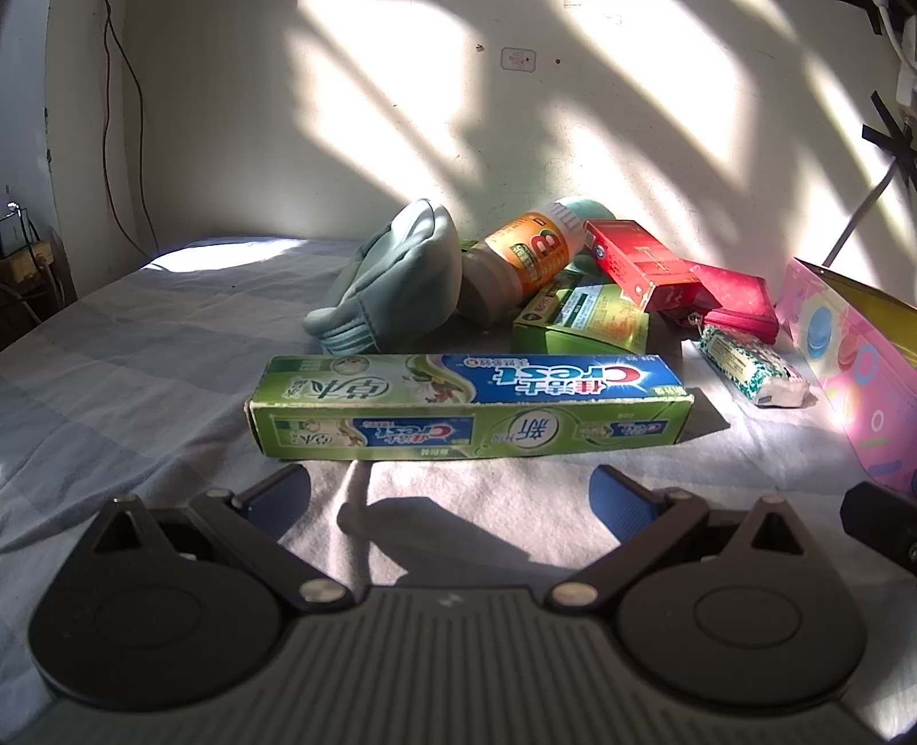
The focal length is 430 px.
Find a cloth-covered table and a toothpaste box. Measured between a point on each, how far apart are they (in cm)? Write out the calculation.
Cloth-covered table: at (144, 367), depth ≈ 24.0 cm
Toothpaste box: at (467, 404), depth ≈ 17.2 cm
Difference across the image ≈ 21.7 cm
Depth difference = 24.0 - 17.2 = 6.8 cm
Straight-line distance = sqrt(difference across the image^2 + depth difference^2) = sqrt(21.7^2 + 6.8^2) = 22.7 cm
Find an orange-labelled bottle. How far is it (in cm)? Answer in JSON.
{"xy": [525, 253], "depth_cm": 27.5}
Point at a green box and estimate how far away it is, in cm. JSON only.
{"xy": [582, 313], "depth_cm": 25.6}
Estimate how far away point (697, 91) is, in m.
0.307
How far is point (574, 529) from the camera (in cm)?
15.6
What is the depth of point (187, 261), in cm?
42.1
